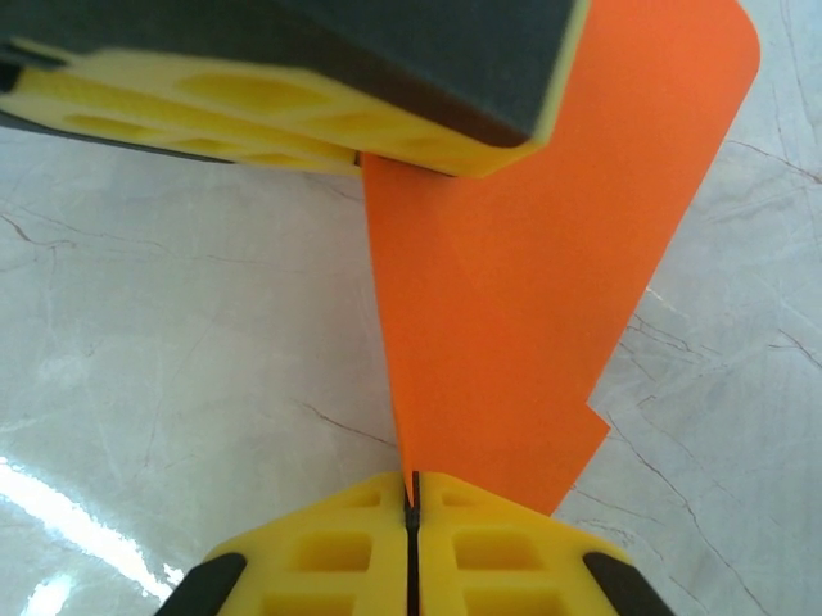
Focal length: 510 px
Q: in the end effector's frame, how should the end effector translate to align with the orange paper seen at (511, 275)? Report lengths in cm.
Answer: 2.3 right and 2.8 up
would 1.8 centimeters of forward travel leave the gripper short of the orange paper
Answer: Yes.
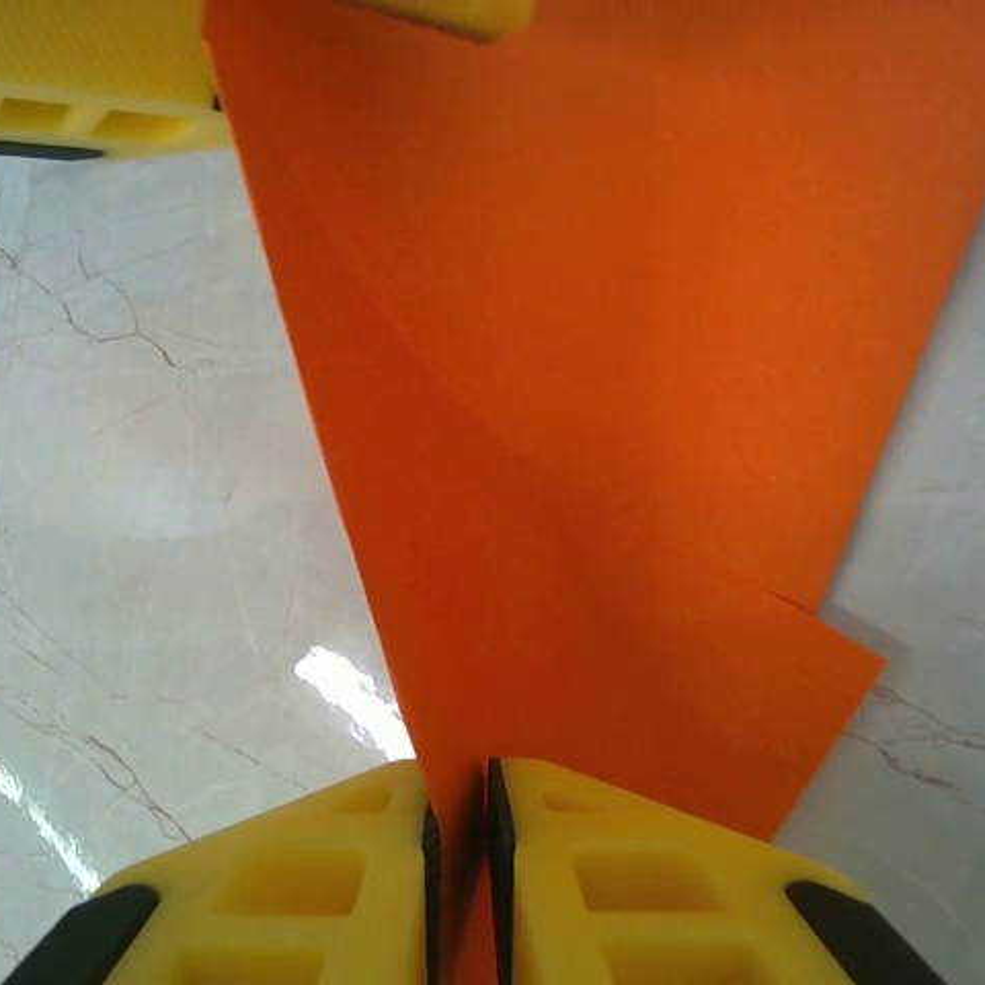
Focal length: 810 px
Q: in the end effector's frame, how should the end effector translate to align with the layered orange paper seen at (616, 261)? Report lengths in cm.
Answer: 1.9 right and 5.4 up
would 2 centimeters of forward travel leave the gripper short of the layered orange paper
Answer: Yes.
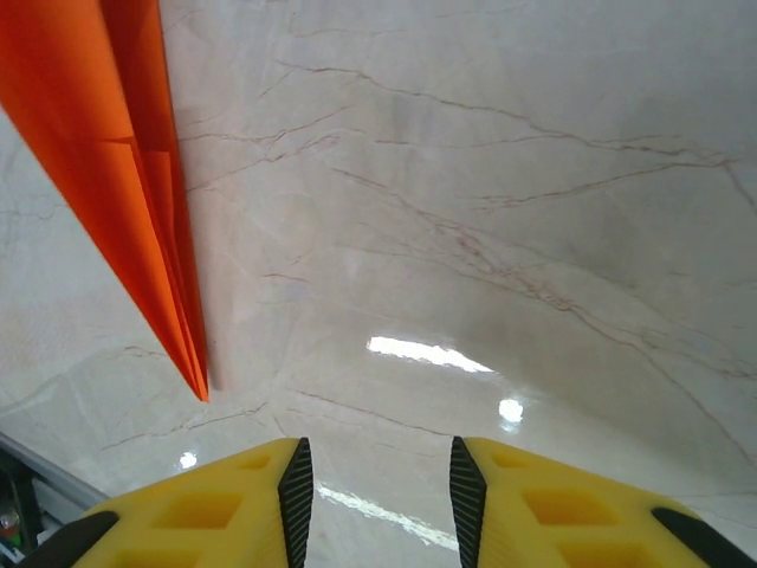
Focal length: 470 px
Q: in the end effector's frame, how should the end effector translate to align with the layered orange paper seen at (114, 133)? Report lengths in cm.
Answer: 8.4 left and 5.1 up
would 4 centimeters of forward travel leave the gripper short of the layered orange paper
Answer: Yes.
